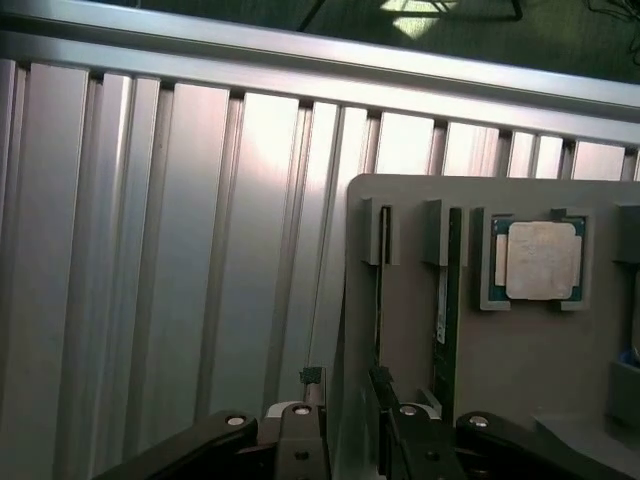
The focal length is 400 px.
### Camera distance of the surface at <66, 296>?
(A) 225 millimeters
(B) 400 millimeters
(A) 225 millimeters

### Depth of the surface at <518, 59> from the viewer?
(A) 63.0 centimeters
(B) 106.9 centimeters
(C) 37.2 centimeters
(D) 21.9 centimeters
(B) 106.9 centimeters

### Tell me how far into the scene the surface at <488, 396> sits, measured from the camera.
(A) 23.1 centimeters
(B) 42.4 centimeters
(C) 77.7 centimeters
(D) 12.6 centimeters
(A) 23.1 centimeters

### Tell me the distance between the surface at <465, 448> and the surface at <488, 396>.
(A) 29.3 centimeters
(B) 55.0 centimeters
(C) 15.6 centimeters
(C) 15.6 centimeters

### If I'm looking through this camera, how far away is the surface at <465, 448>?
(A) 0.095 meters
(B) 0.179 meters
(A) 0.095 meters

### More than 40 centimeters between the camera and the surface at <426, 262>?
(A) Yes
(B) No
(B) No

